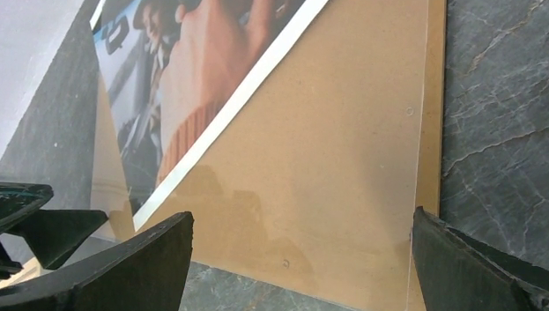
Looking at this photo, what's the depth of the surface at (408,268) in cm? Tell me briefly. 16.7 centimetres, roughly.
Along the viewing direction, how far away is the surface at (548,144) in cm? Tell me briefly. Around 13.4 centimetres.
Say the depth of the surface at (376,110). Report lengths in cm. Answer in a sentence. Its depth is about 18.8 centimetres.
Say whether the surface at (425,257) is located less than 30 centimetres from the camera that shot this. Yes
